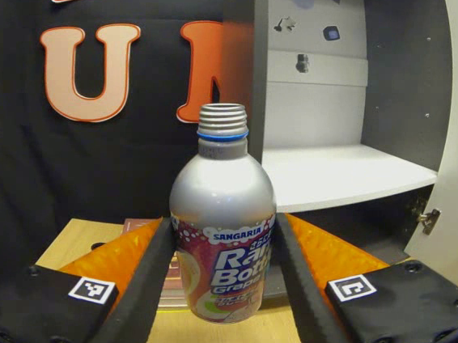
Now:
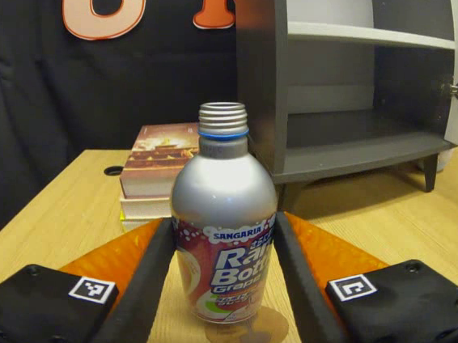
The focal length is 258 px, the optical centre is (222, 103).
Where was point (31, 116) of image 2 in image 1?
[19, 181]
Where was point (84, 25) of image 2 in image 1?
[68, 104]
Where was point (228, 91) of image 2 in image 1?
hidden
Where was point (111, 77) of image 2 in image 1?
[95, 158]
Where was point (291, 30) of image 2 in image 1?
hidden
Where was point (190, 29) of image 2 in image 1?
[174, 122]
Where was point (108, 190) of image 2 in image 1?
hidden
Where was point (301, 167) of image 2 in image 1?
hidden
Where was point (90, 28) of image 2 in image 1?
[73, 109]
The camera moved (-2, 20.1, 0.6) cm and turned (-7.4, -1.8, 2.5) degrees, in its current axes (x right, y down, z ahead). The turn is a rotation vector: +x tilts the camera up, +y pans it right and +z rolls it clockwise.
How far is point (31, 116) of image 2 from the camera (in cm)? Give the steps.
Match in image 1: (19, 181)
Lens distortion: too large to triangulate
Estimated depth ≈ 70.5 cm
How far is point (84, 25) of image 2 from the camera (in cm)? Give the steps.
Match in image 1: (68, 104)
Lens distortion: too large to triangulate
Estimated depth ≈ 67.8 cm
